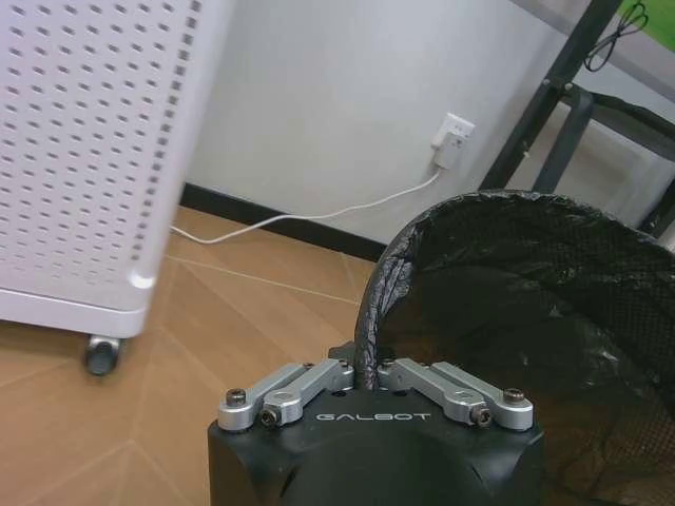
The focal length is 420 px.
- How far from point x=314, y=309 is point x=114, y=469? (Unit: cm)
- Just about 46.9 centimetres.
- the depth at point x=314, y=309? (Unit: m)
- 0.844 metres from the camera.
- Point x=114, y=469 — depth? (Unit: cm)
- Close to 43.0 centimetres.
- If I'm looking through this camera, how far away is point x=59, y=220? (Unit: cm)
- Around 41.5 centimetres.
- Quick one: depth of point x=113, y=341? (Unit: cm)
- The depth is 50.1 centimetres.
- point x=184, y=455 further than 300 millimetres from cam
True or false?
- True
